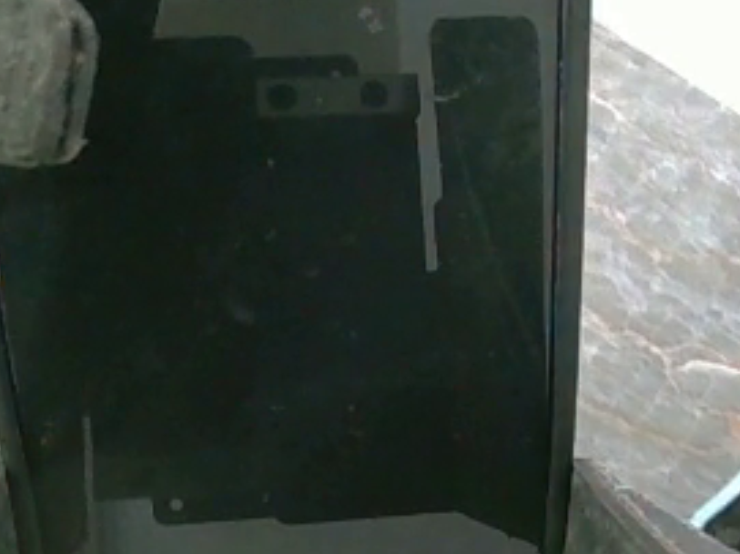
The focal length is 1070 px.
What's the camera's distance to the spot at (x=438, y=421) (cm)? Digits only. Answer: 13.6
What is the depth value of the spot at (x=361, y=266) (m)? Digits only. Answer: 0.128
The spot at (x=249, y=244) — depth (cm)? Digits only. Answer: 12.6
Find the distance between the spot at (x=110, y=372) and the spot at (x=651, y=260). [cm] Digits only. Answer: 37.5
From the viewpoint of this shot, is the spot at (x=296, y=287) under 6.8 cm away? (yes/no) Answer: no
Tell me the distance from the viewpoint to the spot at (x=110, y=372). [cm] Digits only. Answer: 12.9
